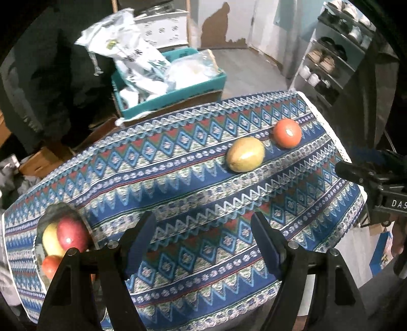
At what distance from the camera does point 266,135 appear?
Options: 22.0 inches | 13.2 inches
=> 13.2 inches
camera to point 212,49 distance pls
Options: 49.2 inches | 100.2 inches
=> 49.2 inches
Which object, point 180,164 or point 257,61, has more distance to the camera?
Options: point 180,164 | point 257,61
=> point 257,61
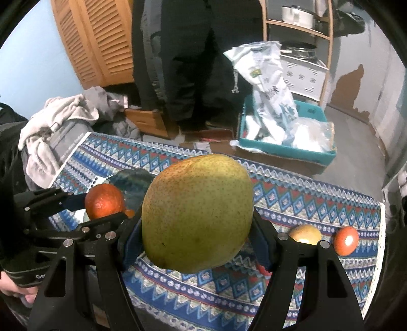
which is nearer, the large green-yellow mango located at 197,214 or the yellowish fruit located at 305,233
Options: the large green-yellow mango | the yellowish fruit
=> the large green-yellow mango
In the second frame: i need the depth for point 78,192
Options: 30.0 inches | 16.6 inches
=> 16.6 inches
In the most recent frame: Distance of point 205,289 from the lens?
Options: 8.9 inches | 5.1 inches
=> 8.9 inches
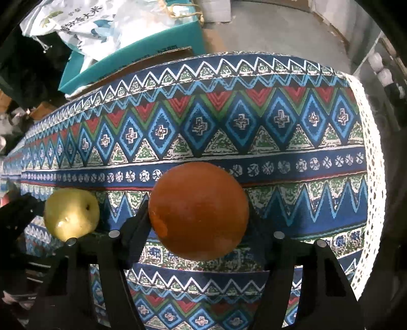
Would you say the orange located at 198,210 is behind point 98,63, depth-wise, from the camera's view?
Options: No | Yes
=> No
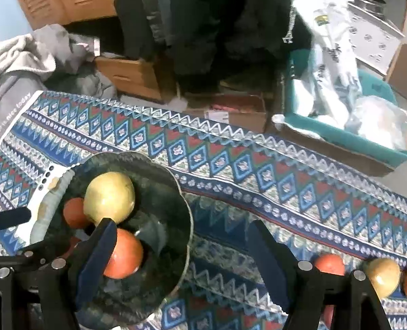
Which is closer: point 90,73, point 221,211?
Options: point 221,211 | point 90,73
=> point 221,211
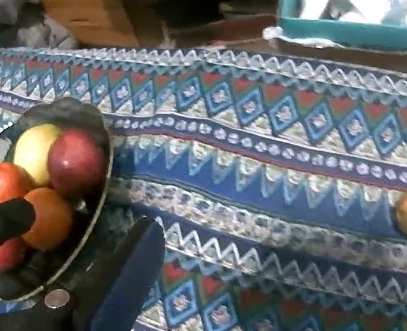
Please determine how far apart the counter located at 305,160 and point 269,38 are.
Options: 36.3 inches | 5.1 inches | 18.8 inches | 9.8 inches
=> 9.8 inches
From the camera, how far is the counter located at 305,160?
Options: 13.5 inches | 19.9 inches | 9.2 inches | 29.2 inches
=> 13.5 inches
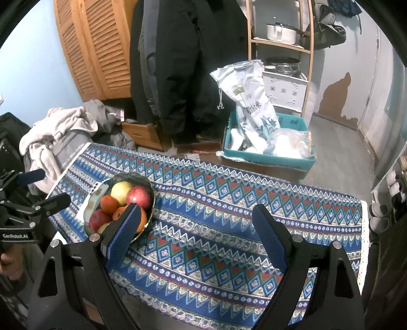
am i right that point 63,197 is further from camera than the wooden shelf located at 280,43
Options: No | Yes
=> No
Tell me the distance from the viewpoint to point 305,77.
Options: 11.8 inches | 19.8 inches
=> 19.8 inches
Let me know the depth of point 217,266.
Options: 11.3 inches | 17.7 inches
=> 11.3 inches
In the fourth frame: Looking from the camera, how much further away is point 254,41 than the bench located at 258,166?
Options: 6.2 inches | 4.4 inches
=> 6.2 inches
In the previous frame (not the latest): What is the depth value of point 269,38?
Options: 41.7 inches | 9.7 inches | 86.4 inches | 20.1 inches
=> 20.1 inches
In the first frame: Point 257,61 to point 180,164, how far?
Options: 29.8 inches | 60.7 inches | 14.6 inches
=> 60.7 inches
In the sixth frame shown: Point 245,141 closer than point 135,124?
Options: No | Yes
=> Yes
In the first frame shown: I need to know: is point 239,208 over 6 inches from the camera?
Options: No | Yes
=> Yes
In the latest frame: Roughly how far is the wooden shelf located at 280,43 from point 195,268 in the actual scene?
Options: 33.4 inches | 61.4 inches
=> 33.4 inches
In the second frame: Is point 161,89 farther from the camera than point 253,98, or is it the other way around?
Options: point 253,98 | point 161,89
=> point 161,89
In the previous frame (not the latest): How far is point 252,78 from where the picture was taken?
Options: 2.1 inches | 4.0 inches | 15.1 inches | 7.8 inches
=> 15.1 inches
